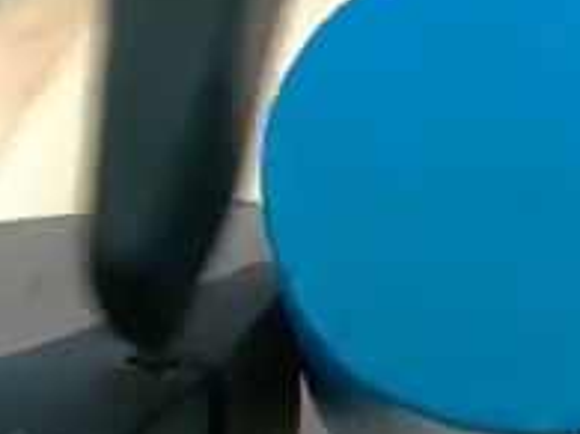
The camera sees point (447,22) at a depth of 2.6 in.
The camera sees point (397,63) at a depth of 2.6 in.
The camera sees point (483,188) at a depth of 2.5 in.
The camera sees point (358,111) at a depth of 2.5 in.
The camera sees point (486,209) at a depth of 2.5 in.
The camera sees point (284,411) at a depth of 3.6 in.
